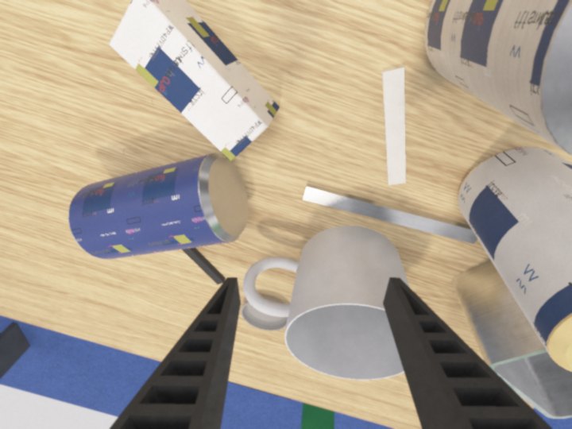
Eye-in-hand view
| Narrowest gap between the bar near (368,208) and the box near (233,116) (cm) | 6 |
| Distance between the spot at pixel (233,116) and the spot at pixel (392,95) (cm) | 10 |
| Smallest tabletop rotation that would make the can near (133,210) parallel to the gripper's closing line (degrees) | 17 |
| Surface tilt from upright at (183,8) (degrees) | 0 |
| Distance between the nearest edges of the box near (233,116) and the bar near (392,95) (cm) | 7 |
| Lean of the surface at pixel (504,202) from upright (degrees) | 0 |
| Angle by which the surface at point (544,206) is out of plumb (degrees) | 0 |
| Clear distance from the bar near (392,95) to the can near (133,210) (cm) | 11 |
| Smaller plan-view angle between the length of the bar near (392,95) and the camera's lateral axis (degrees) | 76 |
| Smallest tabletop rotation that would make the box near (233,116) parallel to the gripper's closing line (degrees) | 47 |
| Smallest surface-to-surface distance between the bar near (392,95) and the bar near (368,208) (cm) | 2 |
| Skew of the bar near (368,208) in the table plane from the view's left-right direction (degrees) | 12 |
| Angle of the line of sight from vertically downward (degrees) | 37 |
